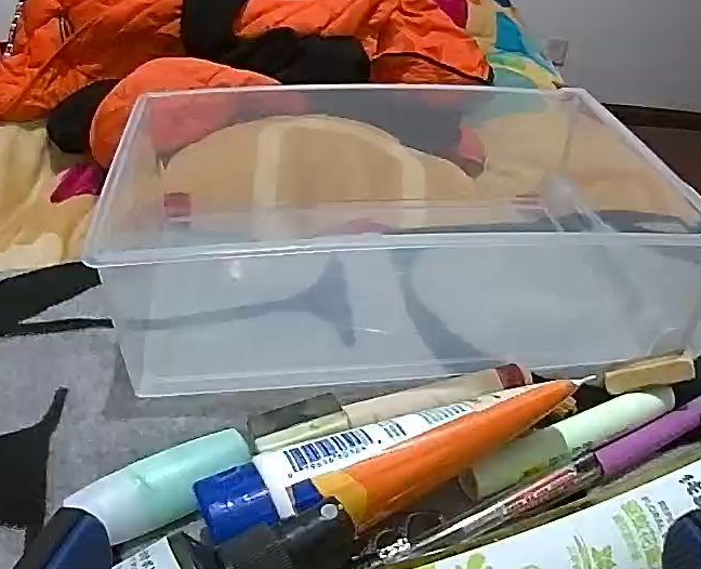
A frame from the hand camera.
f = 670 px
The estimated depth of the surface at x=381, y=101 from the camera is 35.8cm.
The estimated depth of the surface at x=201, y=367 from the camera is 25.8cm.
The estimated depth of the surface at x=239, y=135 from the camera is 35.7cm.
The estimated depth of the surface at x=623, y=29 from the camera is 207.5cm.
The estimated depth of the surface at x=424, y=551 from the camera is 19.5cm.
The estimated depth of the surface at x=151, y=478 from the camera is 21.8cm.
